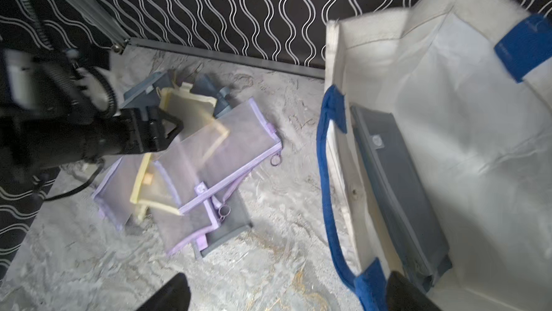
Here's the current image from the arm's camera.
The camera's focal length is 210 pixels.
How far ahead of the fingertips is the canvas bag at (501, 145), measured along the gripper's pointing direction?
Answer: 14.8 centimeters from the fingertips.
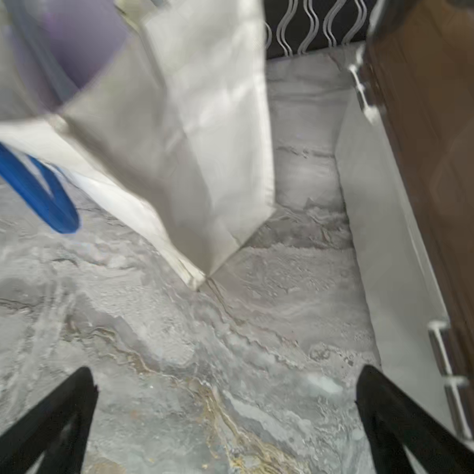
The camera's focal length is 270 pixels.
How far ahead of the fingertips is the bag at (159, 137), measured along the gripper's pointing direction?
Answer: 12.0 centimeters from the fingertips.
